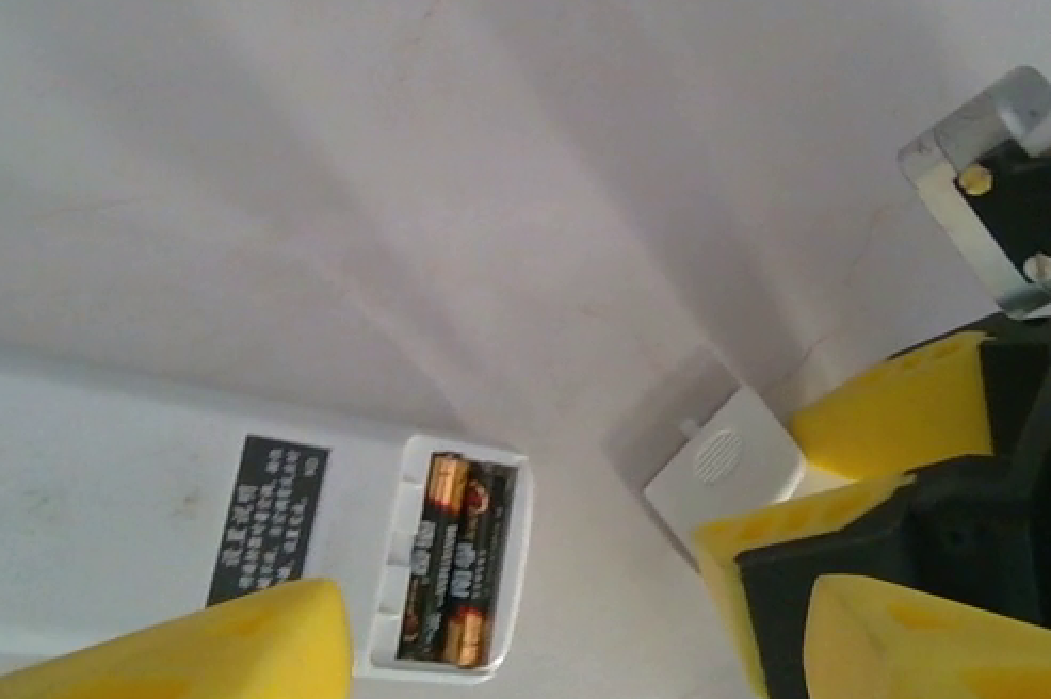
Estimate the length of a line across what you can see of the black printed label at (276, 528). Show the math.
Actual size ≈ 1.7 cm
Opposite edges: (227, 518), (311, 536)
Size in the image = √((311 − 227)² + (536 − 518)²) = 86 px
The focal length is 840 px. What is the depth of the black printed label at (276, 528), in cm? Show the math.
Depth = focal length × actual size / size in the image = 840 × 1.7 / 86 = 16.6 cm
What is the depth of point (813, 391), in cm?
26.3
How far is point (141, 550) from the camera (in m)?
0.158
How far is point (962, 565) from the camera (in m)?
0.147
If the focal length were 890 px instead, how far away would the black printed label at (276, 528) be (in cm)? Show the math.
Depth = focal length × actual size / size in the image = 890 × 1.7 / 86 = 17.6 cm
